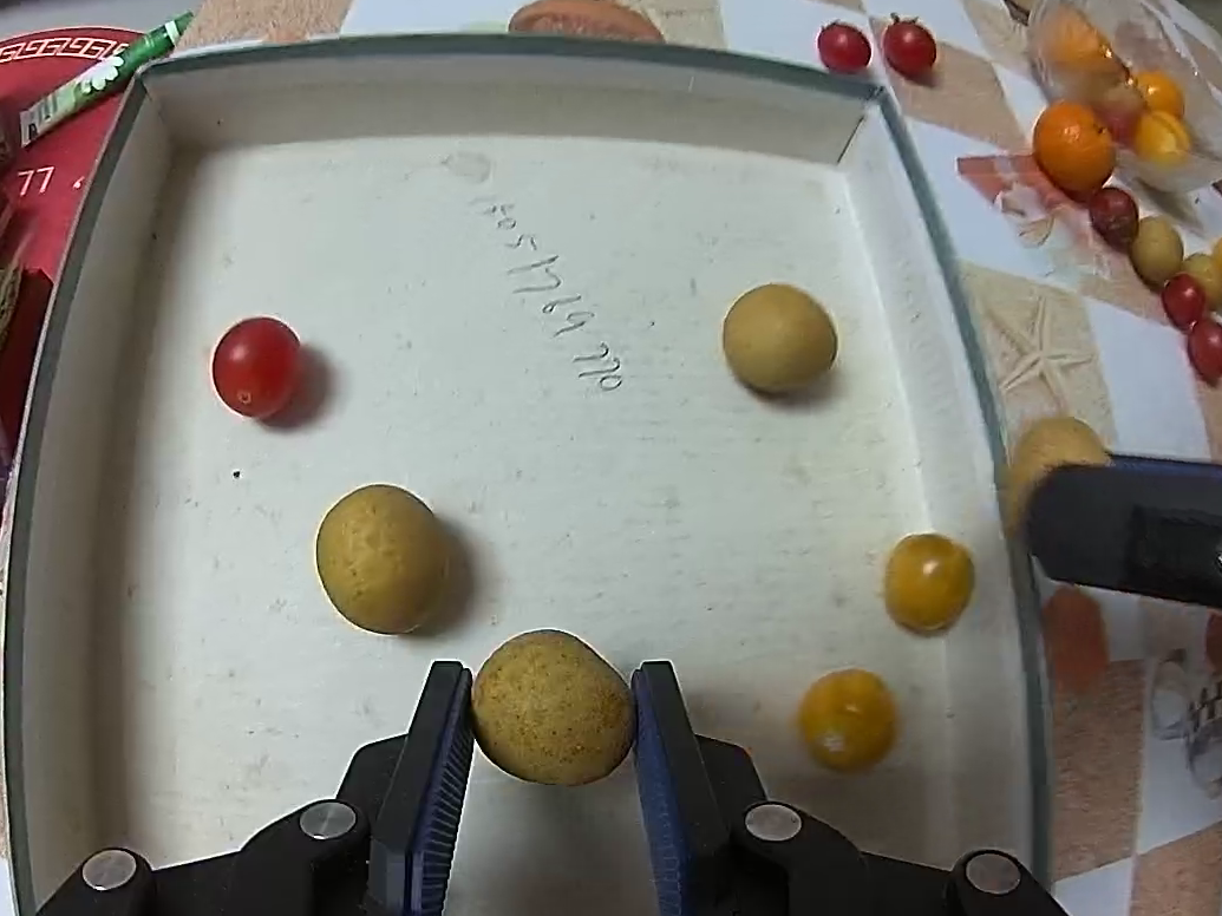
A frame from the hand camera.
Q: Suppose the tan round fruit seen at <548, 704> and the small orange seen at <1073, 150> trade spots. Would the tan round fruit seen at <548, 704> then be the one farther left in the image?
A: no
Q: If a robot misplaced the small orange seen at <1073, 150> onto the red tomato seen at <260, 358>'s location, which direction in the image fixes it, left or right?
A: right
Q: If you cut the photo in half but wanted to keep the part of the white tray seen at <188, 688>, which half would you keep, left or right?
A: left
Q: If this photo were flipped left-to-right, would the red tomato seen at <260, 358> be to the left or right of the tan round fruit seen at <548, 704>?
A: right
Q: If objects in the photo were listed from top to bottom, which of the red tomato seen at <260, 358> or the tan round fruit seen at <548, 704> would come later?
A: the tan round fruit
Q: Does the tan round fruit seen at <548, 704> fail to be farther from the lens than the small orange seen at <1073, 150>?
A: yes
